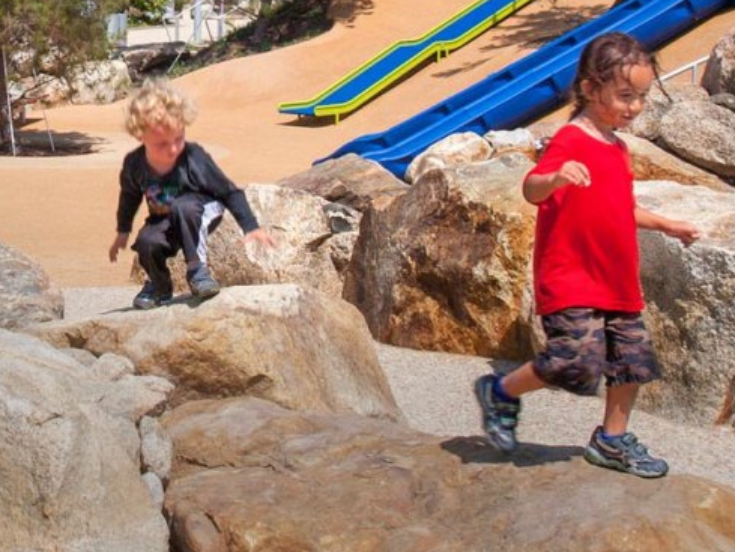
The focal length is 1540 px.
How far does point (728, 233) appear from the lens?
271 inches

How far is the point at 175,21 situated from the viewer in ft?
121

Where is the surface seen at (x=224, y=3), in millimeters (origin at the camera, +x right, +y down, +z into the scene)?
(-3419, -6521, 36711)

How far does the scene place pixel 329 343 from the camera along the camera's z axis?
604cm

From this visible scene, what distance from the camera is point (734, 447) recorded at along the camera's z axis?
6.28 meters

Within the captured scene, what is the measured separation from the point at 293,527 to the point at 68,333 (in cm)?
169

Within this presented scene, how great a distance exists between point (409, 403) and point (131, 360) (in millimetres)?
1485

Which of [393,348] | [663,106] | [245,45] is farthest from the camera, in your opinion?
[245,45]

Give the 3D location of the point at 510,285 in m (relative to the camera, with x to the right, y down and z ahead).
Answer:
(0.67, 0.04, 7.28)

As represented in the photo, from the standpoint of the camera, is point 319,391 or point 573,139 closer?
point 573,139

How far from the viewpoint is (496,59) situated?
23.4 m

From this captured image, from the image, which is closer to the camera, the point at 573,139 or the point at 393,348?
the point at 573,139

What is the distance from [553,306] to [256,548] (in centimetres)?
109

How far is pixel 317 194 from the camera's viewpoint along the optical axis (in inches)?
395

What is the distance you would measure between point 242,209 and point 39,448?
5.71 feet

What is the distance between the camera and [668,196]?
7.43m

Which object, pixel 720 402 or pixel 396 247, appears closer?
pixel 720 402

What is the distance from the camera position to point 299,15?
3012cm

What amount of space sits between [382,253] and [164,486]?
121 inches

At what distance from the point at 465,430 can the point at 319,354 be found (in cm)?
75

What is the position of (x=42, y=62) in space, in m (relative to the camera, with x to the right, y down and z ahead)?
(-4.26, -2.80, 20.00)

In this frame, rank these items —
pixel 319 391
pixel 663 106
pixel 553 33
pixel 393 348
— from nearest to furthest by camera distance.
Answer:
1. pixel 319 391
2. pixel 393 348
3. pixel 663 106
4. pixel 553 33

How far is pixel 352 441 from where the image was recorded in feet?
16.4
